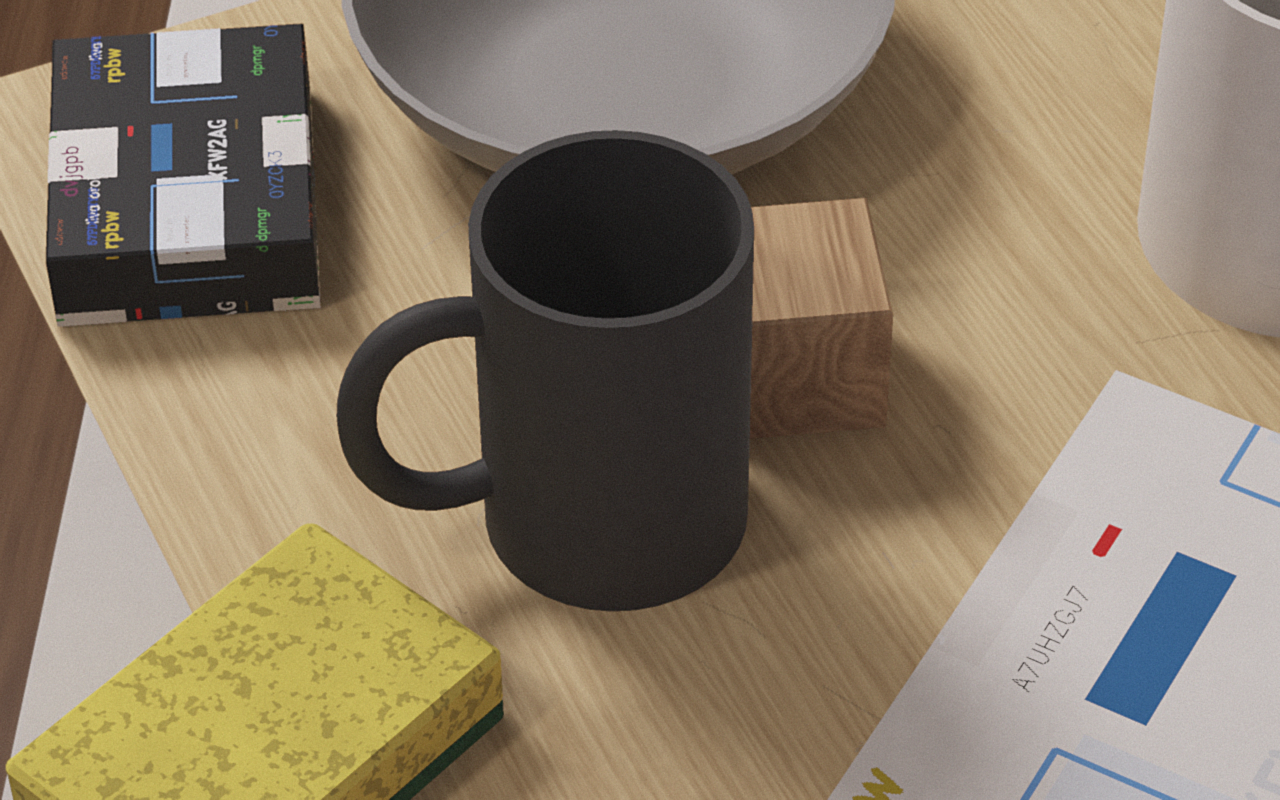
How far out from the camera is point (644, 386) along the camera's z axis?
0.823 meters

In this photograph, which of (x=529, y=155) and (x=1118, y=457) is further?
(x=1118, y=457)

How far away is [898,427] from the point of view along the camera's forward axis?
925mm

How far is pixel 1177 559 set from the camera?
89.2 centimetres

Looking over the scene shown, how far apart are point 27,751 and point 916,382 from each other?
262 millimetres

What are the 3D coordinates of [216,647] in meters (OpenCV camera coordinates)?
(-0.102, 0.060, 0.841)

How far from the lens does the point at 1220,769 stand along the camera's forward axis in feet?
2.773

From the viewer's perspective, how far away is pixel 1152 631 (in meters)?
0.875

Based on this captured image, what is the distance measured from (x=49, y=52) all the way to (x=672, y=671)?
1249mm

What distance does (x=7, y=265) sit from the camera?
1.912 m

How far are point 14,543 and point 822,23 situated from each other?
2.831 feet

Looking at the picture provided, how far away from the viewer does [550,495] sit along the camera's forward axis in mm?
855

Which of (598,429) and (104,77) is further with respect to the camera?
(104,77)

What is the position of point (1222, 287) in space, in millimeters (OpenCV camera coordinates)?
(158, -30, 943)

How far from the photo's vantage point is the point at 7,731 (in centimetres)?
168.9

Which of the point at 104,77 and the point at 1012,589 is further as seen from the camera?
the point at 104,77

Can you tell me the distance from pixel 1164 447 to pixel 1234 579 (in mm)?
48
